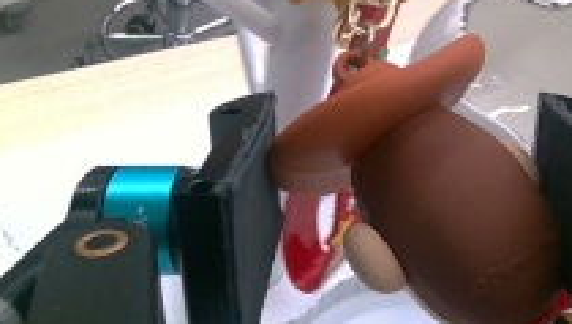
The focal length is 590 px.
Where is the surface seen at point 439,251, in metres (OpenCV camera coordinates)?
(0.024, 0.014, 0.090)

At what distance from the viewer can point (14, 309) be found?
0.08m

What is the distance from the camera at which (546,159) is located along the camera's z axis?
0.10m

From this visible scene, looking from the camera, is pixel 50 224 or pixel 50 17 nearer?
pixel 50 224

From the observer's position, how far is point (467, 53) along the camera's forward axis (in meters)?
0.10

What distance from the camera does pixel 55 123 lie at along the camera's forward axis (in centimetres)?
32.6

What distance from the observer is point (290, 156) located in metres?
0.10

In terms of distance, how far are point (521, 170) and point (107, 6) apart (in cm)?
156.9

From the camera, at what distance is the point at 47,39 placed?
141.1 cm

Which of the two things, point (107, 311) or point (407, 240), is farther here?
point (407, 240)

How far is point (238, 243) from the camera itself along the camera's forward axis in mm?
84

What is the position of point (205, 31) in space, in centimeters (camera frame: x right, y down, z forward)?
(-18.1, -30.3, 138.4)

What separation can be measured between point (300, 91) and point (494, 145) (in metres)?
0.09

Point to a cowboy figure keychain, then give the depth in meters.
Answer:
[458, 219], 0.090 meters

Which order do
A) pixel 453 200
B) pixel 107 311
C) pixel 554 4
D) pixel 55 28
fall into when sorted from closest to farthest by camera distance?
1. pixel 107 311
2. pixel 453 200
3. pixel 554 4
4. pixel 55 28

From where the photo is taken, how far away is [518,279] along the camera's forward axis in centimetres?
8.8

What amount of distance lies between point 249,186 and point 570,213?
0.165 ft

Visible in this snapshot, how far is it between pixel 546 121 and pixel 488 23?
204 millimetres
